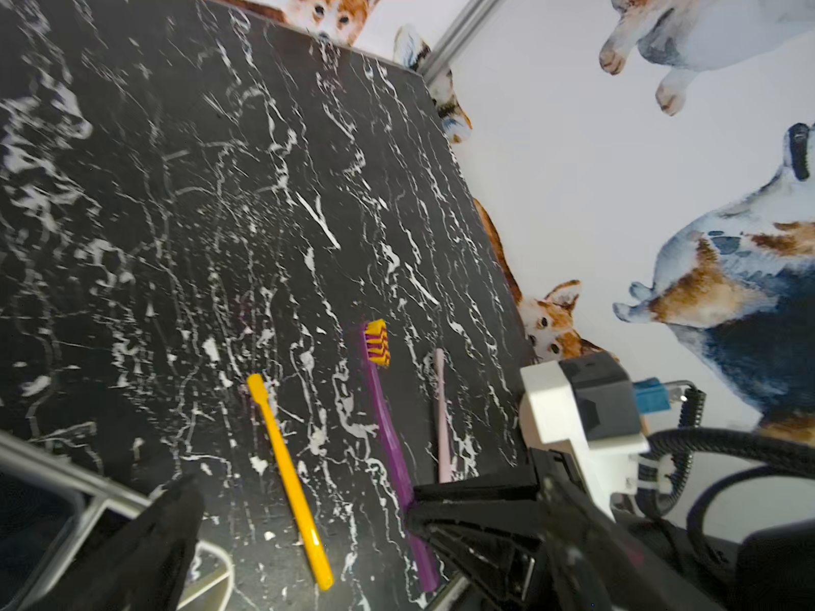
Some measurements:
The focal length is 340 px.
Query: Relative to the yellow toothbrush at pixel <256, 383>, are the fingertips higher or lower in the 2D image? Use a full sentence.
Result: In the 2D image, the fingertips appear lower than the yellow toothbrush at pixel <256, 383>.
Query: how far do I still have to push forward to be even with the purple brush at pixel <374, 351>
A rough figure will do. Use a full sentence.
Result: Moving straight along its axis, the tool tip reaches the level of the purple brush at pixel <374, 351> after 0.26 m.
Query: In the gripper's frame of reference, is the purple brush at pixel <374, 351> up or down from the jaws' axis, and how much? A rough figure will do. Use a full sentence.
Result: The gripper's vertical error to the purple brush at pixel <374, 351>, expressed in its own frame, is 0.14 m down.
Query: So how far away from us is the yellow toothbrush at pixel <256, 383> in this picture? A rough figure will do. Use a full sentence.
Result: Measured from the camera, the yellow toothbrush at pixel <256, 383> is 0.30 m away.
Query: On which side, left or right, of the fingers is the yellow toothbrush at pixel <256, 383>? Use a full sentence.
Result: Horizontally, the yellow toothbrush at pixel <256, 383> is offset from the gripper to the left.
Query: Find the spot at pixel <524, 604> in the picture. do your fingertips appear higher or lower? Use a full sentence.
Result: In the picture, the fingertips appear higher than the spot at pixel <524, 604>.
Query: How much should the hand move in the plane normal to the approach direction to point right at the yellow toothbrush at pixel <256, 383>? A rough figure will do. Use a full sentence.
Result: Aligning the claw with the yellow toothbrush at pixel <256, 383> in gripper coordinates takes 0.10 m to the left and 0.11 m down.
